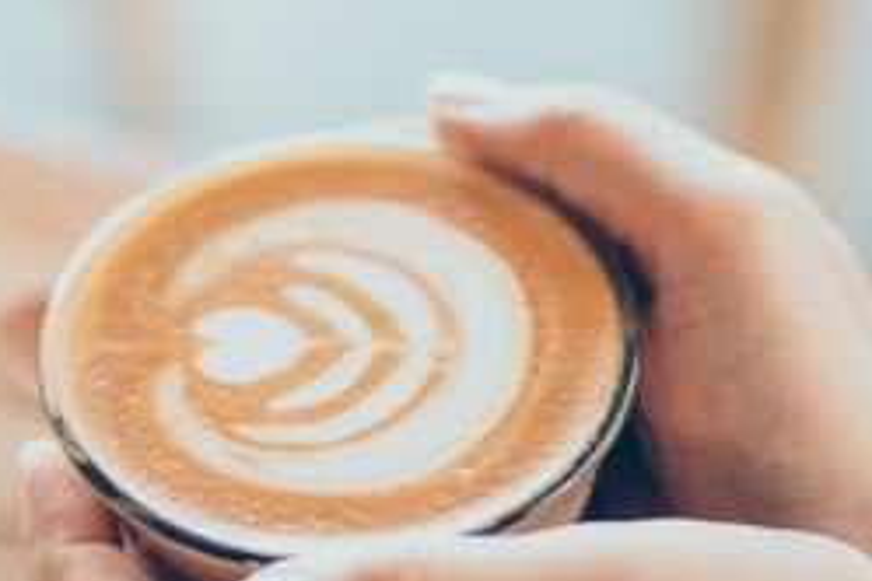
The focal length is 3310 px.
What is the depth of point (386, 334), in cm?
55.0
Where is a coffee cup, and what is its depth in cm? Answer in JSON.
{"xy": [334, 355], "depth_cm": 54.4}
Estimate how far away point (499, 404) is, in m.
0.532
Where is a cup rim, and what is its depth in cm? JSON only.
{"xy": [278, 148], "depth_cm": 58.2}
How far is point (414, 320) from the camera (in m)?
0.554
